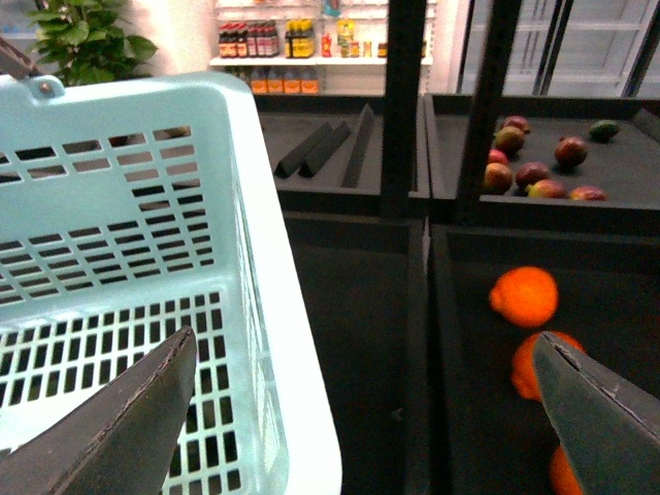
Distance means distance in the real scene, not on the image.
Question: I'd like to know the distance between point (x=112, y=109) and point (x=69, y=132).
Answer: roughly 0.03 m

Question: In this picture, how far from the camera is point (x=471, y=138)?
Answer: roughly 0.69 m

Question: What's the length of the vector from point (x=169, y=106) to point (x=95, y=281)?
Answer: roughly 0.18 m

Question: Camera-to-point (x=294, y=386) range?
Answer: roughly 0.15 m

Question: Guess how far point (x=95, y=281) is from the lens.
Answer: roughly 0.36 m

